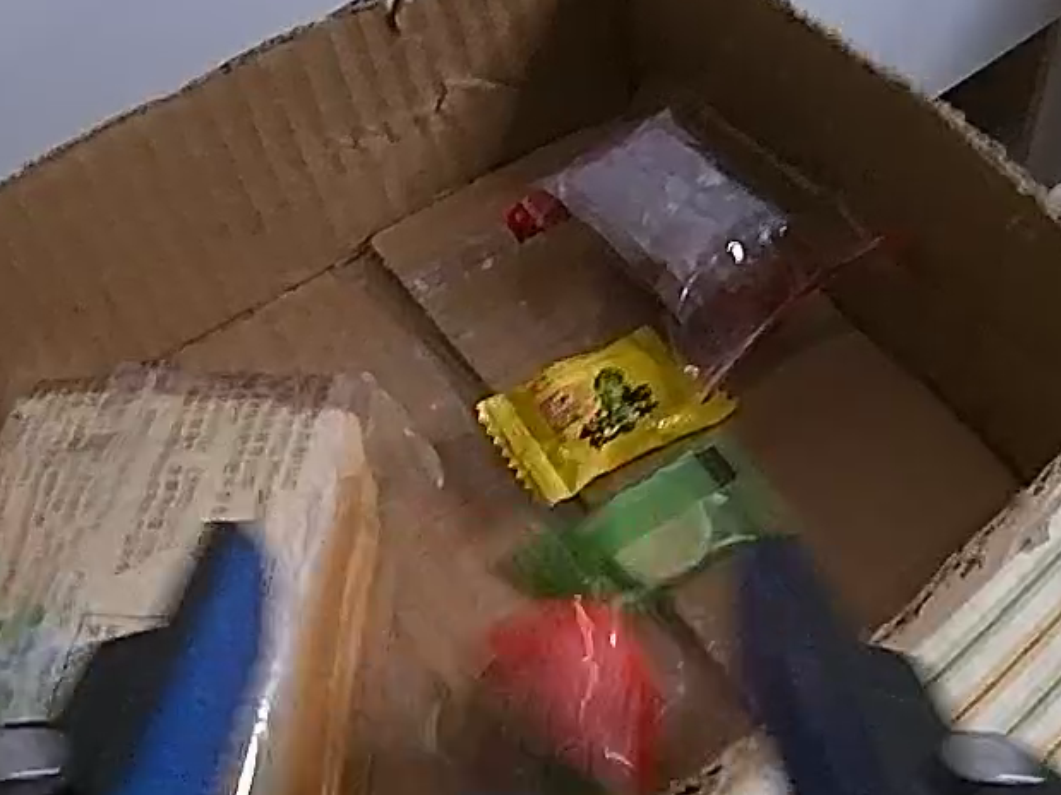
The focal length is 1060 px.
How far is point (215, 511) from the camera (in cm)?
17.1
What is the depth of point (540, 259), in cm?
25.0
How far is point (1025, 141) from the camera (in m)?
0.607
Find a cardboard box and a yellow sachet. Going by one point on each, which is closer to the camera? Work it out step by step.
Cardboard box: pixel (299, 211), depth ≈ 25.0 cm
Yellow sachet: pixel (566, 427), depth ≈ 20.5 cm
Depths: 20.5 < 25.0
Answer: yellow sachet
